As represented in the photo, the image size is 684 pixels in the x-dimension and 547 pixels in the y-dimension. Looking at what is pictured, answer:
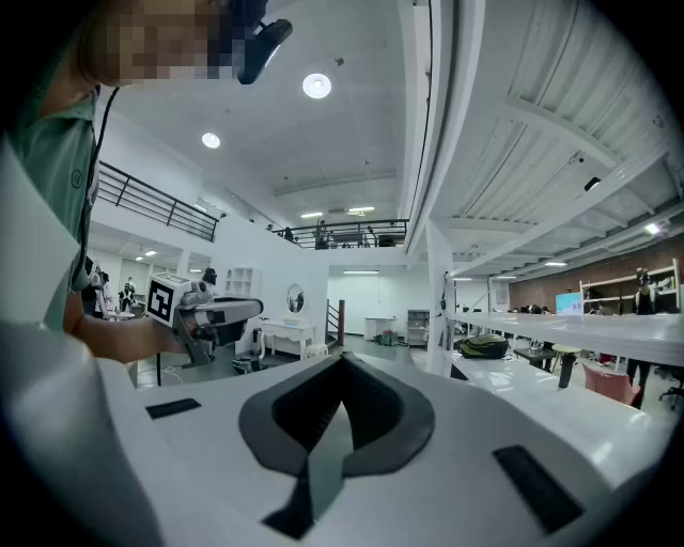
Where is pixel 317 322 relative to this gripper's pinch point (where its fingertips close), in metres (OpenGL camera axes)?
(-0.486, -0.858, -2.966)

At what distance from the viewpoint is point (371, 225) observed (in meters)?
4.73

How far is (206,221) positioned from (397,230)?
5993 mm

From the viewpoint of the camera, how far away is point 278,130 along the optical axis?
10.624 ft

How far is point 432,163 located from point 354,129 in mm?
3311

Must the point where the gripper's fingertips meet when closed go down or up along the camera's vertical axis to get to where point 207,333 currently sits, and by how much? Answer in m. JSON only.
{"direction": "down", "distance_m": 0.042}

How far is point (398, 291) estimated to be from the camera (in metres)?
5.23

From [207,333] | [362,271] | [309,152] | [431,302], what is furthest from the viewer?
[362,271]

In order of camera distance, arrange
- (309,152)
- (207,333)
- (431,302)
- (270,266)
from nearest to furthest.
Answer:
(207,333) → (431,302) → (270,266) → (309,152)

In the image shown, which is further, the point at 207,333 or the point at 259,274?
the point at 259,274

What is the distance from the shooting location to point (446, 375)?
58.34 inches

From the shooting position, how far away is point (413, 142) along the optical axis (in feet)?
9.39

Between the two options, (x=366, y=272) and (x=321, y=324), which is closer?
(x=321, y=324)

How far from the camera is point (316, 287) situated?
3189mm

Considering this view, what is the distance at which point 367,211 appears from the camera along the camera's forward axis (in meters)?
6.71

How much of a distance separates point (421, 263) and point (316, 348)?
14.400 feet

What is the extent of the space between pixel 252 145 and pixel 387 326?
269.55 inches

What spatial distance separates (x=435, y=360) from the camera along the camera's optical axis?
5.150 ft

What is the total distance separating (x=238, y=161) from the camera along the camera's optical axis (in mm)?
4059

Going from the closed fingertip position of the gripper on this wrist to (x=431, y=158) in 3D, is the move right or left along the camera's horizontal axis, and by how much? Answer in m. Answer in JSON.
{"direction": "right", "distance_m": 0.855}

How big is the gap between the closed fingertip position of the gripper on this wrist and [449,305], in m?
1.89

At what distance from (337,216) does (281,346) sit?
590.4 cm

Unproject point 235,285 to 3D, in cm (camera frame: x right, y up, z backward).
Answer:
(-257.1, -24.2, -344.6)

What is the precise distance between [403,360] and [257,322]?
3300mm

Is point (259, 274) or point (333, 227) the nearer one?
point (259, 274)

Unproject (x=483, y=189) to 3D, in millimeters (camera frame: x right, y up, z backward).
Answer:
(1707, 1049, -1453)

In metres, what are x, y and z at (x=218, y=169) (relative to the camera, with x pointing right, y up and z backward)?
(-4.159, 3.559, -4.008)
